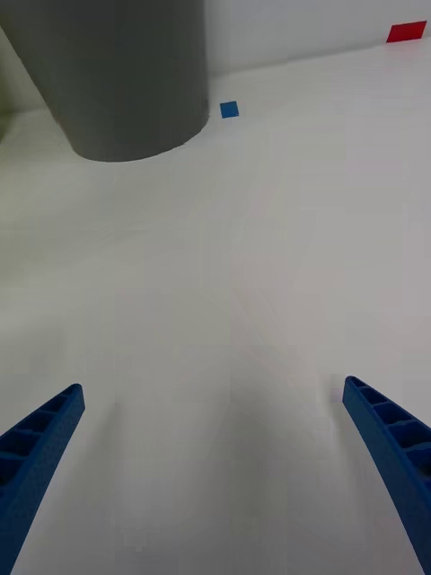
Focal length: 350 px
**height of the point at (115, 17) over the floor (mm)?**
Its height is 114 mm.

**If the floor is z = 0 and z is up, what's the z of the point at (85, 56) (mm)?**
It's 94 mm up.

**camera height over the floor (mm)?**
It's 176 mm up.

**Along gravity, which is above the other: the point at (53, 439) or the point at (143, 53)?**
The point at (143, 53) is higher.

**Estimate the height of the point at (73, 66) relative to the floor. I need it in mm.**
It's 88 mm up.

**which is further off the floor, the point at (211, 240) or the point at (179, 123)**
It's the point at (179, 123).

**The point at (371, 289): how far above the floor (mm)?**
It's 0 mm up.

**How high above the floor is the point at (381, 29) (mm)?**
Its height is 15 mm.

